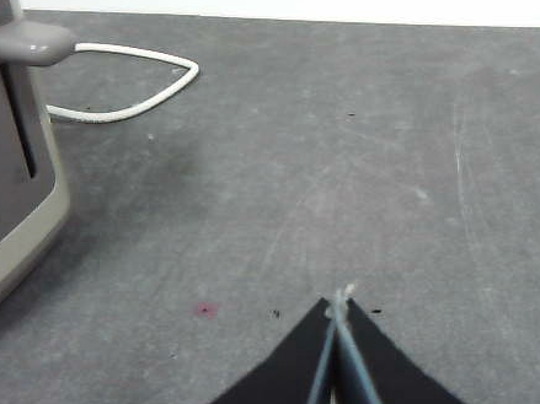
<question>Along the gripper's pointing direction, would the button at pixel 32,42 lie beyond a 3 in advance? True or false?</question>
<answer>True</answer>
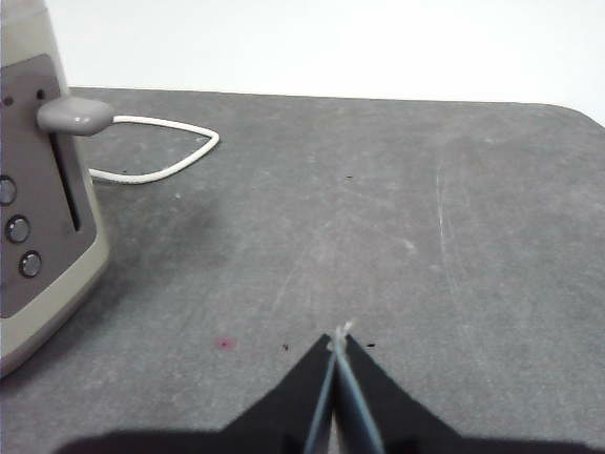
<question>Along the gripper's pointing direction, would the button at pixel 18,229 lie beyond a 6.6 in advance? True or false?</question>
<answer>False</answer>
